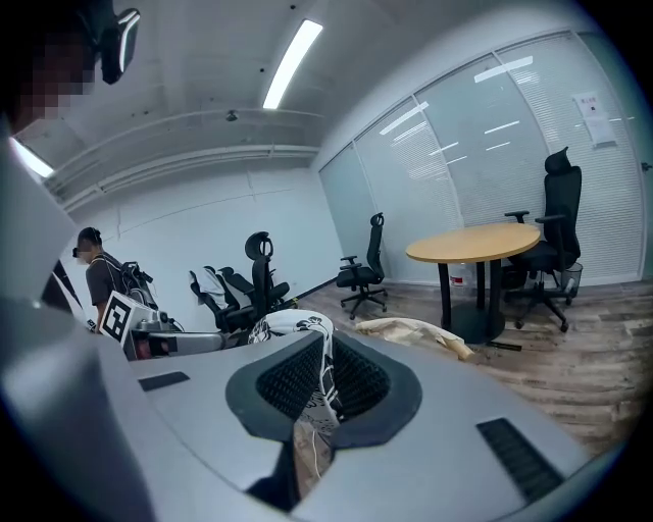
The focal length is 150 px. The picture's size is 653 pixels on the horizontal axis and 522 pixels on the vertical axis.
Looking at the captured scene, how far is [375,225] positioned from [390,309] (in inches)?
40.28

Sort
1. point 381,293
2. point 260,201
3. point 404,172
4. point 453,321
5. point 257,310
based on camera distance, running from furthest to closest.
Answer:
point 260,201 > point 381,293 > point 404,172 > point 453,321 > point 257,310

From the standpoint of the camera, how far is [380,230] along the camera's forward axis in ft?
5.544

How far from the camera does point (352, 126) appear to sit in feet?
6.594

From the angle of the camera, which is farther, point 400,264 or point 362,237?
point 362,237

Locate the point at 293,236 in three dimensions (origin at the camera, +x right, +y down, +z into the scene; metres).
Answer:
(-0.665, -0.419, 2.941)

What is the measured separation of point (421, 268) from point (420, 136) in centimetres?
168.1

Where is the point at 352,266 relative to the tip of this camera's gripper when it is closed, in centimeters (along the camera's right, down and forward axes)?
(28.1, 4.7, 158.0)

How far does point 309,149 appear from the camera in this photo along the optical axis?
2677mm

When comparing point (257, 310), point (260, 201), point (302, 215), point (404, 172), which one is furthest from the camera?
point (302, 215)

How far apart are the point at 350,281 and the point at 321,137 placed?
2.822 metres

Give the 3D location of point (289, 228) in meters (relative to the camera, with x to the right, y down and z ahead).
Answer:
(-0.742, -0.556, 2.913)

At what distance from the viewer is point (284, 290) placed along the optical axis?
2.347 meters

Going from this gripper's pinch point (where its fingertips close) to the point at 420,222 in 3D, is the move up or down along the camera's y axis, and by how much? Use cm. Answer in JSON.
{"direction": "up", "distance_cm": 49.5}

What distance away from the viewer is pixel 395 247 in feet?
7.272

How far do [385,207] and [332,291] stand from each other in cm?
175.6

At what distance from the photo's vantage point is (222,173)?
2.339 m

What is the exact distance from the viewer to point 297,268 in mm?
2964

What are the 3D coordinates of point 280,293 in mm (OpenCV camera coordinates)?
(-735, 550, 2301)

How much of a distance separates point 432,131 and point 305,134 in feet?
8.879

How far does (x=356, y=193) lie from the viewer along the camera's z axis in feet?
8.094

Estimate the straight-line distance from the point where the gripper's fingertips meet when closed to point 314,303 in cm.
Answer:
259.6

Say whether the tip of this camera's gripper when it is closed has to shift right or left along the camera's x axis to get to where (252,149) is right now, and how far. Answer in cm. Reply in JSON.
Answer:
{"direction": "left", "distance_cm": 123.3}

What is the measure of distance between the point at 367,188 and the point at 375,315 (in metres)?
1.844

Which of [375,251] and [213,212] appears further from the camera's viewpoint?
[213,212]

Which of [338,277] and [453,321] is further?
[338,277]

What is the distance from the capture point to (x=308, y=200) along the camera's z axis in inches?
122.60
